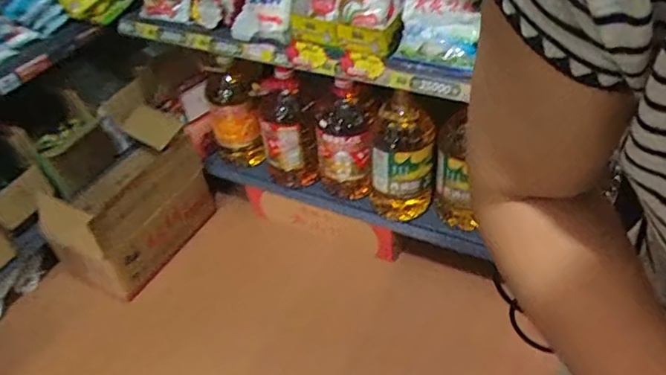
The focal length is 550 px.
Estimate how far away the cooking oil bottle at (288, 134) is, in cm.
145.7
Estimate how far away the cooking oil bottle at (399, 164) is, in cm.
131.5
